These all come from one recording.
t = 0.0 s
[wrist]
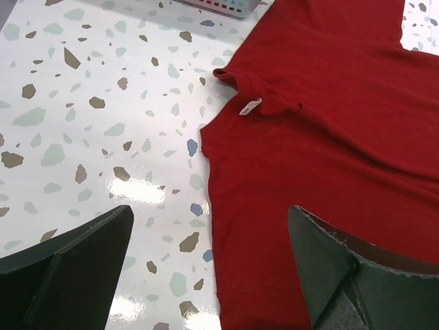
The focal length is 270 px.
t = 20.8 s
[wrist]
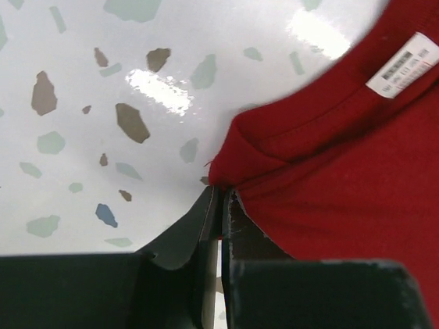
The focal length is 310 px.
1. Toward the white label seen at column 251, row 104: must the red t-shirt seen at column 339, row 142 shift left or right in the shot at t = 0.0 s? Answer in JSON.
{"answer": "left"}
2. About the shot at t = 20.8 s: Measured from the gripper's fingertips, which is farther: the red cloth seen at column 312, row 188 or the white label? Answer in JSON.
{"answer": "white label"}
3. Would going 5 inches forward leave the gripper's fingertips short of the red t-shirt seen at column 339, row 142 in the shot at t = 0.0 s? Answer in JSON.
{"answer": true}
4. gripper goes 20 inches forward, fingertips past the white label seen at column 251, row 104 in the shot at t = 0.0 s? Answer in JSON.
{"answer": true}
